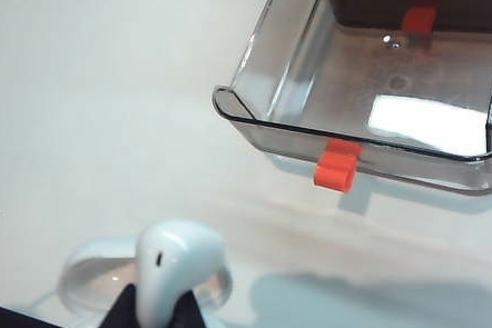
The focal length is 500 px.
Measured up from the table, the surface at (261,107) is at 0.06 m.
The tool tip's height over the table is 0.19 m.
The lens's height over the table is 0.28 m.
